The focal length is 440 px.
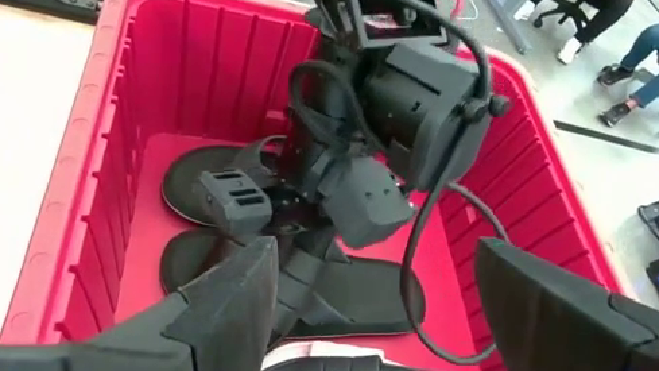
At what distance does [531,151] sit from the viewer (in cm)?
47.2

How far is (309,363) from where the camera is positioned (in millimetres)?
369

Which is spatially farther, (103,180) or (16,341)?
(103,180)

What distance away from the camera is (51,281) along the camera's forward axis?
23.1 cm

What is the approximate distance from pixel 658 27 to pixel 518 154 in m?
3.277

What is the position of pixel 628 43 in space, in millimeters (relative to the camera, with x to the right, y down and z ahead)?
(2629, -1243, 3747)

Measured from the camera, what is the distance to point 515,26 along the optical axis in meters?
3.171

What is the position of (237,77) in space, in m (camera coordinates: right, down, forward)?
(-0.100, -0.118, 0.476)

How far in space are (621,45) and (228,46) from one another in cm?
436.4

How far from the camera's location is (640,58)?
2990 mm

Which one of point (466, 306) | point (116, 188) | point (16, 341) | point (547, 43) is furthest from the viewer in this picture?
point (547, 43)

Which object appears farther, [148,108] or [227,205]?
[148,108]

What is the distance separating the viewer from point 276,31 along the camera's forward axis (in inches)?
17.01

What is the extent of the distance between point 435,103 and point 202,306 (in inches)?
7.56

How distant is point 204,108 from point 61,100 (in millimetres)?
174

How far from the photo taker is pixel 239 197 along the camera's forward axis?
0.292m

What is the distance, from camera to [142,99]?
449 mm

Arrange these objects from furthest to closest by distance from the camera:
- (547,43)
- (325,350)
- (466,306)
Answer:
(547,43), (466,306), (325,350)

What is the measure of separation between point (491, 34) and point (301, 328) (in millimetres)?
3107

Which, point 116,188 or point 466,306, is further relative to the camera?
point 466,306

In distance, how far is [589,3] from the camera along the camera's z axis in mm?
2916

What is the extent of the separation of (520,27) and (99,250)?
3.622m

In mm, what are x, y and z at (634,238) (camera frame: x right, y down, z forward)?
(1670, 288, 2351)
